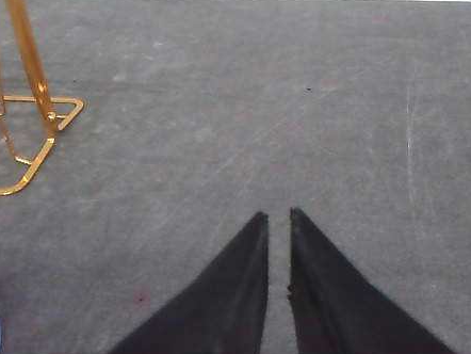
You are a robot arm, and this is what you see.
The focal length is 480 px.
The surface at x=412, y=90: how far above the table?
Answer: Approx. 0.0cm.
